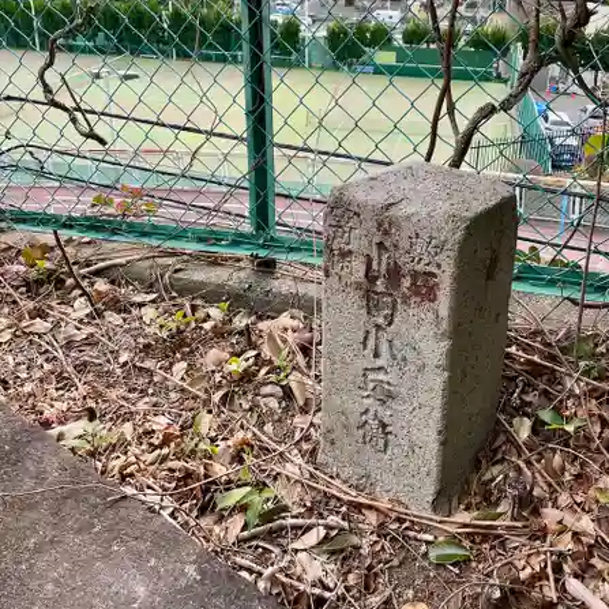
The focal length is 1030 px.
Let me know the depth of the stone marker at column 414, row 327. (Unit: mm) Around 1322 mm.
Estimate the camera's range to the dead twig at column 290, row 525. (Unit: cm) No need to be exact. It's roughly 139 cm from the lens.
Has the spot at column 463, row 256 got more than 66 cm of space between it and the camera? Yes
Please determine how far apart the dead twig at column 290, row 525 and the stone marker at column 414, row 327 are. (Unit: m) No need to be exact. Estimated: 0.33 m.
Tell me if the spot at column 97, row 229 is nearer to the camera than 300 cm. Yes
